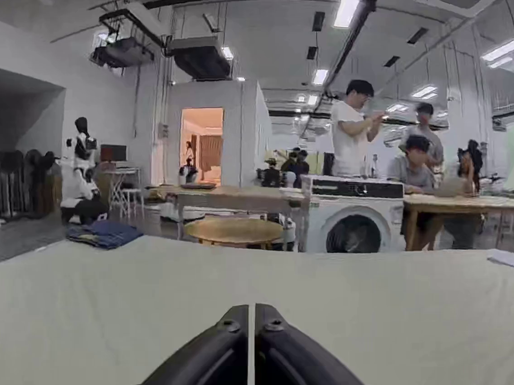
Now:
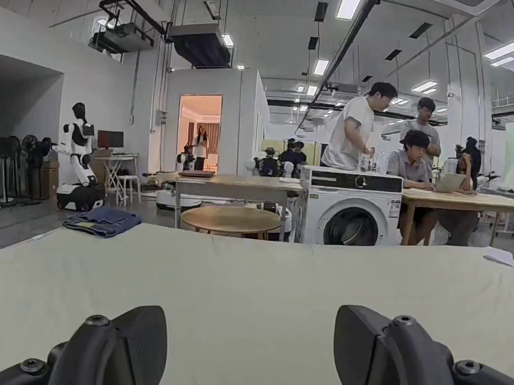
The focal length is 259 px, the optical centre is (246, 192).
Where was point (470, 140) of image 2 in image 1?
[471, 143]
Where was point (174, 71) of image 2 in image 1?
[175, 85]
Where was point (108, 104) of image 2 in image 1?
[110, 118]
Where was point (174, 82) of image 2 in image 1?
[175, 95]
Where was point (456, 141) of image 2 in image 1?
[458, 145]
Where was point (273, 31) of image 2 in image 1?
[272, 42]
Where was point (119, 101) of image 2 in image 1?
[121, 115]
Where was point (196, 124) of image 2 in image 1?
[198, 136]
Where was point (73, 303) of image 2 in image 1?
[76, 313]
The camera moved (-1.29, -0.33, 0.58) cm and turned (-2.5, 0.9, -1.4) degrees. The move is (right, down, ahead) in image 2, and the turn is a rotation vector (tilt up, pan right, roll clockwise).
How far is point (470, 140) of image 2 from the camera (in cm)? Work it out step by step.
In image 1: (471, 143)
Lens distortion: too large to triangulate
Depth ≈ 317.2 cm
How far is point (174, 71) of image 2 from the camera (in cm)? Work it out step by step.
In image 1: (175, 85)
Lens distortion: too large to triangulate
Depth ≈ 612.0 cm
